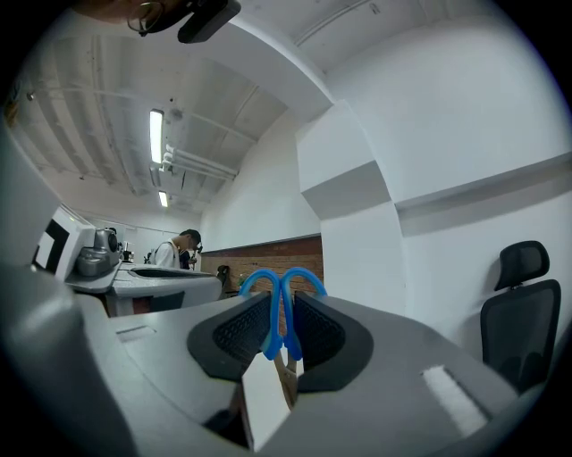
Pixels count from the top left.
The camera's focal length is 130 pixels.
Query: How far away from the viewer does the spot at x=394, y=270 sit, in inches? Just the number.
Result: 17.8
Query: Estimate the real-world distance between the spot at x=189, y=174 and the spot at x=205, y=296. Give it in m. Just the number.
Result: 3.548
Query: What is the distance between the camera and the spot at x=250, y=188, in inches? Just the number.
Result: 68.9
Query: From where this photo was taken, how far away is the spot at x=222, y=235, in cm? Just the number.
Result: 237.9
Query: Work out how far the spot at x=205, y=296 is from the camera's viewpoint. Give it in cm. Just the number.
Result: 10.4
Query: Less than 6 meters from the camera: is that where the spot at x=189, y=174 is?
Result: Yes
